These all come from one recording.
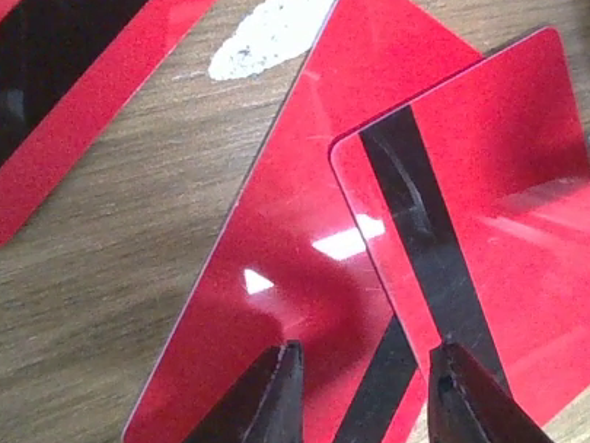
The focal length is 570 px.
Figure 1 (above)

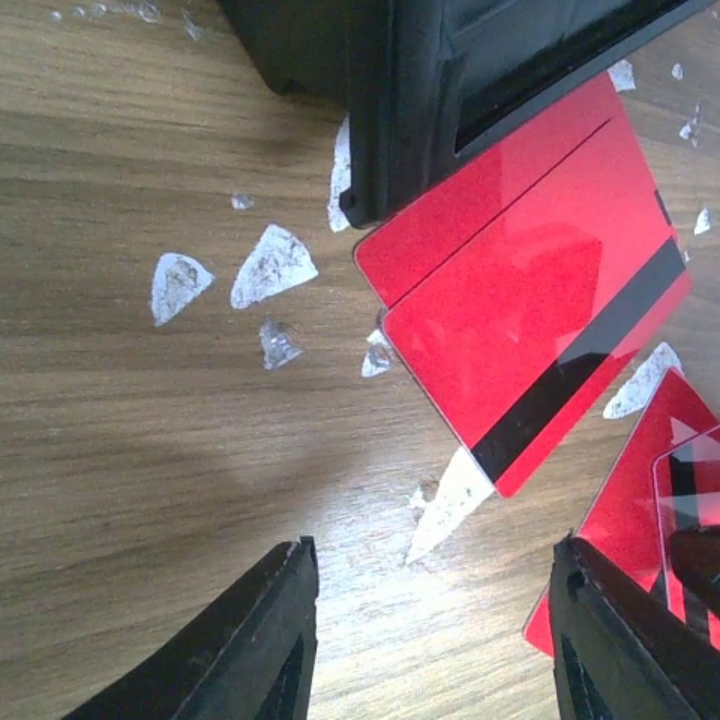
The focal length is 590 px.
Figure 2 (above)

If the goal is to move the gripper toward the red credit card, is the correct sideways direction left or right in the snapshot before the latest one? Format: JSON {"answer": "right"}
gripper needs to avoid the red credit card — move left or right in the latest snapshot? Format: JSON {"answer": "left"}
